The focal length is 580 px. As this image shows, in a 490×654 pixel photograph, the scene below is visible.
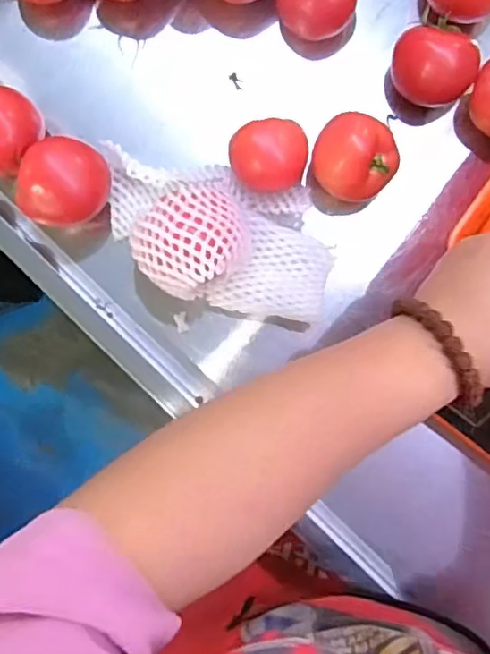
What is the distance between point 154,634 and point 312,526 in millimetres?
226

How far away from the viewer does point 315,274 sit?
473mm

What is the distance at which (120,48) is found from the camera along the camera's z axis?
547 mm

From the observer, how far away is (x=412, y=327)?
0.306m

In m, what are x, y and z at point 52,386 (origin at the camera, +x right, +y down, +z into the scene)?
(-0.421, 0.120, 1.382)

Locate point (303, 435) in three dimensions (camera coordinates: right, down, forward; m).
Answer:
(0.030, 0.052, 0.300)

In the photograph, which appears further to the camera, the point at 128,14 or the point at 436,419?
the point at 128,14

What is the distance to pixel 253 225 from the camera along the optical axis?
1.573 ft

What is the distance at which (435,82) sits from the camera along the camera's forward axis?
0.439 metres

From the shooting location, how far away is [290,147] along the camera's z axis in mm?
452

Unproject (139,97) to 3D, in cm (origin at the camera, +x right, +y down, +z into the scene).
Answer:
(-10.5, -23.1, 57.3)

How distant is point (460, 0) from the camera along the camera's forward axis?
1.440 feet

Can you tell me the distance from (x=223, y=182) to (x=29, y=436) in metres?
1.090

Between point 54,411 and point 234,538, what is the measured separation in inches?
45.85

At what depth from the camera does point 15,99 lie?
0.467 m

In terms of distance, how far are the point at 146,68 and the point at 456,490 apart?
550 millimetres

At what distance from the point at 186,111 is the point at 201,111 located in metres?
0.016

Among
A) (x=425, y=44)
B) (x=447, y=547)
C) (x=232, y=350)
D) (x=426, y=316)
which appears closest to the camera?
(x=426, y=316)

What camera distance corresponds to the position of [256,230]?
18.87 inches

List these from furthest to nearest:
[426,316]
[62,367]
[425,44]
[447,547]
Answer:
[62,367] > [447,547] > [425,44] > [426,316]

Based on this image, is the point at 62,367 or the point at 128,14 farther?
the point at 62,367

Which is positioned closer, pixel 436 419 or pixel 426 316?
pixel 426 316

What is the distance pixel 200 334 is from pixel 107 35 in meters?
0.299
